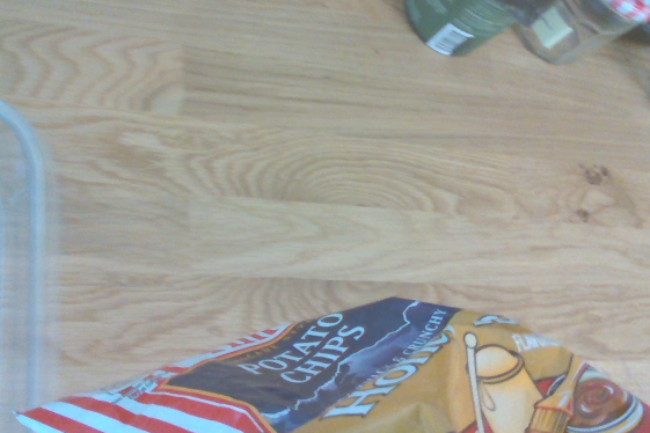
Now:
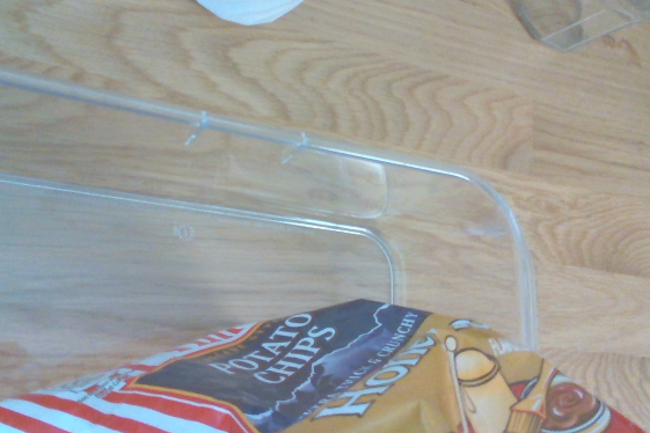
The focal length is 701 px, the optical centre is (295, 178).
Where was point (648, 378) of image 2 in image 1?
[336, 300]
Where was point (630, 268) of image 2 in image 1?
[311, 194]
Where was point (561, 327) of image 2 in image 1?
[218, 255]
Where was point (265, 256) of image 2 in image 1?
out of view
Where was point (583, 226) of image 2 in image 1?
[249, 158]
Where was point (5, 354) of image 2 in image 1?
out of view
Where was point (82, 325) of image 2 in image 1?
out of view
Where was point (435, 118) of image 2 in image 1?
[55, 68]
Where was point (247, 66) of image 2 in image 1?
out of view
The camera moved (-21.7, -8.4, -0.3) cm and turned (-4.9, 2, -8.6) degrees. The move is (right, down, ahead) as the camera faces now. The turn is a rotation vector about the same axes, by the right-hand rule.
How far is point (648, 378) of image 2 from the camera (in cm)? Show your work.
Match in image 1: (336, 300)
Lens distortion: small
Without the rotation = (336, 300) rotated by (4.9, -2, 8.6) degrees = (297, 242)
Parallax in x = 297 - 648 = -351 px
Pixels from centre = 297 - 295 = 2 px
Depth = (focal length * move right - pixels from centre * move ahead) / parallax = (701 * (-21.7) - 2 * (-0.3)) / (-351) = (-15211.7 - (-0.6)) / (-351) = -15211.1 / (-351) = 43.3 cm
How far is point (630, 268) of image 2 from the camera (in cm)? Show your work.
Match in image 1: (311, 194)
Lens distortion: small
Without the rotation = (311, 194) rotated by (4.9, -2, 8.6) degrees = (289, 135)
Parallax in x = 289 - 630 = -341 px
Pixels from centre = 289 - 295 = -6 px
Depth = (focal length * move right - pixels from centre * move ahead) / parallax = (701 * (-21.7) - (-6) * (-0.3)) / (-341) = (-15211.7 - 1.8) / (-341) = -15213.5 / (-341) = 44.6 cm
